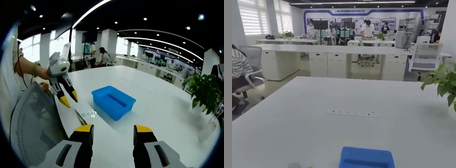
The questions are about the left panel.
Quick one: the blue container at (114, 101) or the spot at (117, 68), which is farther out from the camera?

the spot at (117, 68)

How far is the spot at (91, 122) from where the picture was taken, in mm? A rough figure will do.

~239 millimeters

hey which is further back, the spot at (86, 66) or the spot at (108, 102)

the spot at (86, 66)

